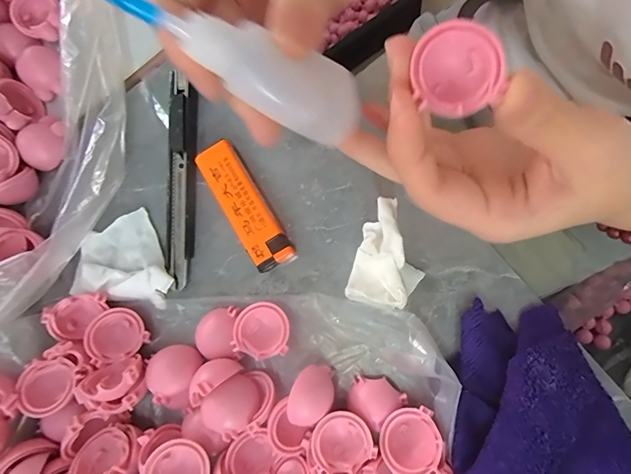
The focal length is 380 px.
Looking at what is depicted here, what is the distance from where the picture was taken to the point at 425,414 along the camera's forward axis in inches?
7.17

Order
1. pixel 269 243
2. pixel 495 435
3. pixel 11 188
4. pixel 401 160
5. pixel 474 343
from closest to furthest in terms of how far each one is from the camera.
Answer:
1. pixel 401 160
2. pixel 495 435
3. pixel 474 343
4. pixel 269 243
5. pixel 11 188

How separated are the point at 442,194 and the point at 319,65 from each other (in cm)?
6.8

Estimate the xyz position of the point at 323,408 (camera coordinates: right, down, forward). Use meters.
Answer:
(0.005, 0.086, 0.190)

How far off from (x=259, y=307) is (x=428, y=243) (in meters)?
0.102

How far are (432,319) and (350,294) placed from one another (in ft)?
0.157

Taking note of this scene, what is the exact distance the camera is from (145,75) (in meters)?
0.258

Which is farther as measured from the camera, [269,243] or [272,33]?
[269,243]

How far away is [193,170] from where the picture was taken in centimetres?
23.8

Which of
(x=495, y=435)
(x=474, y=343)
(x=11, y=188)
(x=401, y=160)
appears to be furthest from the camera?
(x=11, y=188)

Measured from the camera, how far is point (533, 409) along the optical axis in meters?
0.165

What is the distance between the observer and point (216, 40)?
0.421 ft

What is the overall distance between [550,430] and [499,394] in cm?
2.4

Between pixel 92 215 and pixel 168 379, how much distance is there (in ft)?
0.327

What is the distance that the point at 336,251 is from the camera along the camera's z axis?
0.219 m

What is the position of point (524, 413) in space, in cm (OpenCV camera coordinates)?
(9.5, 8.0, 16.4)

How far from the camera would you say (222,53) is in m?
0.130

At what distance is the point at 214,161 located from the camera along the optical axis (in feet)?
0.743

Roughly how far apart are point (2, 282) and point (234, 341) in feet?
0.382

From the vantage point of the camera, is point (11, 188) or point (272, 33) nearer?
point (272, 33)

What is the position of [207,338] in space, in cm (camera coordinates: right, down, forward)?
(-5.9, 5.6, 21.3)

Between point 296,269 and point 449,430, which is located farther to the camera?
point 296,269

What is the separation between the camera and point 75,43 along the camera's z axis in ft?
0.784
